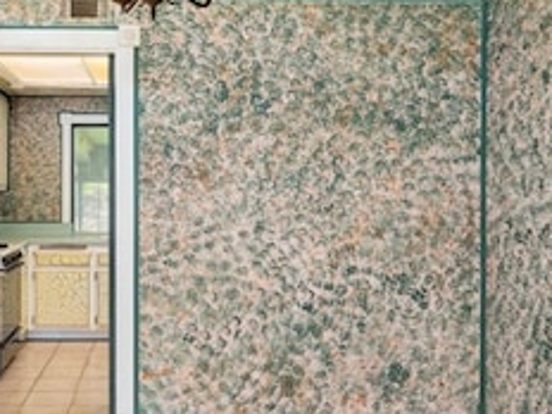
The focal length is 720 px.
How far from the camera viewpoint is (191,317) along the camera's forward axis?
389 centimetres

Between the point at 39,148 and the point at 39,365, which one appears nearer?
the point at 39,365

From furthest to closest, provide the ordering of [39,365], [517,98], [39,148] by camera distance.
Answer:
1. [39,148]
2. [39,365]
3. [517,98]

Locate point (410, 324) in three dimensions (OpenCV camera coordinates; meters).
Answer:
(0.69, 0.64, 4.08)

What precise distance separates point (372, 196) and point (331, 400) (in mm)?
1130

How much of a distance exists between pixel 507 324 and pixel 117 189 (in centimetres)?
211

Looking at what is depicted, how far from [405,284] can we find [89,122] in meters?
4.39

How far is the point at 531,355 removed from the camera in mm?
3671

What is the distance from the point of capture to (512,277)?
3829 mm

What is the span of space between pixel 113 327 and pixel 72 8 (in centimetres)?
174

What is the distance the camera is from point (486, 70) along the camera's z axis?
13.5 feet

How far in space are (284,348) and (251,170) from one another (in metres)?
0.98

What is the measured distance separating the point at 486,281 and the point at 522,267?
1.29ft

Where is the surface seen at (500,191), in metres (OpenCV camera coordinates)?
(1.11, -0.08, 3.95)

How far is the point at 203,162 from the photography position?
153 inches

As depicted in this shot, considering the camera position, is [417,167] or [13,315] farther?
[13,315]

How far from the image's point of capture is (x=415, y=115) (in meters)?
4.07

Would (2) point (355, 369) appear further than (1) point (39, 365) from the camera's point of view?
No

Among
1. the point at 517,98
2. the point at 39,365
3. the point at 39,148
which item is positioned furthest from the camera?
the point at 39,148

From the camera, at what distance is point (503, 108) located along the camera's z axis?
3.93 m

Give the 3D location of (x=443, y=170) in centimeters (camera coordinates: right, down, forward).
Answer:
(87, -20, 410)

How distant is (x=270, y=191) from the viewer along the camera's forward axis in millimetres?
3937

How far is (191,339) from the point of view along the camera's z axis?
12.8 ft
